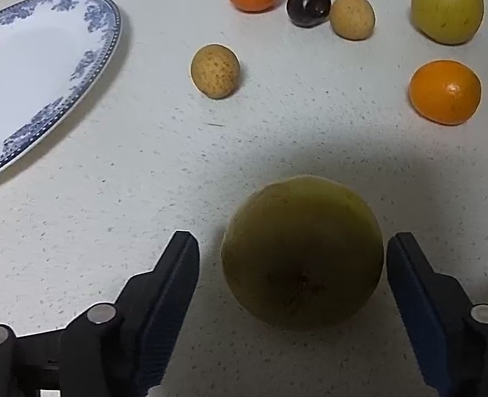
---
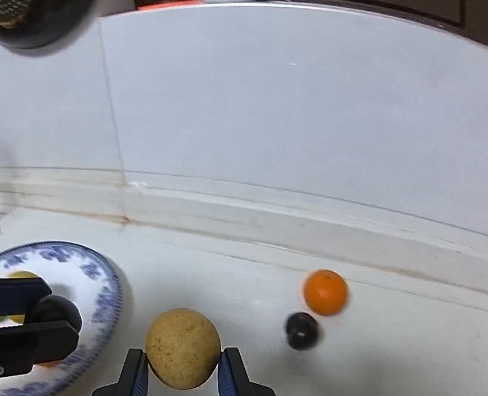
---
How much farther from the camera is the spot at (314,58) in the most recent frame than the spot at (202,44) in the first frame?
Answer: 0.053 metres.
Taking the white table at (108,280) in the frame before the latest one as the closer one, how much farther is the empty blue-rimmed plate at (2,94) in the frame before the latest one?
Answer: ~0.074 metres.
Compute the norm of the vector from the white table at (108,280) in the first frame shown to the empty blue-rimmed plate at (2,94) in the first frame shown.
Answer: ~0.167 metres.
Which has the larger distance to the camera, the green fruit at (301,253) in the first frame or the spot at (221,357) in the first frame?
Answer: The spot at (221,357) in the first frame.
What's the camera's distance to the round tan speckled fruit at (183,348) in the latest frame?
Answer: ~0.102 metres.
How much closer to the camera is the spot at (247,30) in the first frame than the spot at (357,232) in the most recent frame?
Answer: 0.104 metres.
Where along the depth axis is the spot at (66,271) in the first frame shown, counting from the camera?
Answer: ~0.153 metres.
